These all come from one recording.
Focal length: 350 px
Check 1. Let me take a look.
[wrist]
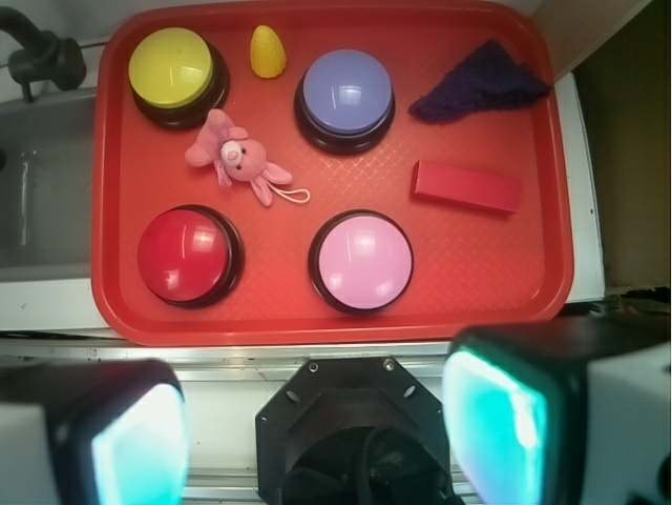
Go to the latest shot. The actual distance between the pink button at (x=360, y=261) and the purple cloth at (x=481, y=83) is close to 0.20 m.
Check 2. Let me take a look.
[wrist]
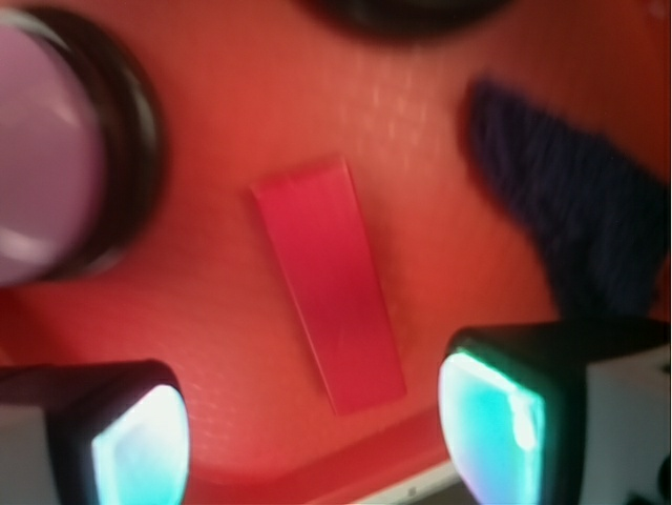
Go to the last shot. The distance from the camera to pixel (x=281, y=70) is 0.11 m.
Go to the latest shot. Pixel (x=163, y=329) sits 0.13 m from the camera.
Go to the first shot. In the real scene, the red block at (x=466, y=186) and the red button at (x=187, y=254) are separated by 0.24 m, point to point.
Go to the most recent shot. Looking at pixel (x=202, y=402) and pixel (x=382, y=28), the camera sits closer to pixel (x=382, y=28).
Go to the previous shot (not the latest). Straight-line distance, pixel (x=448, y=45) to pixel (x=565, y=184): 0.17 m.
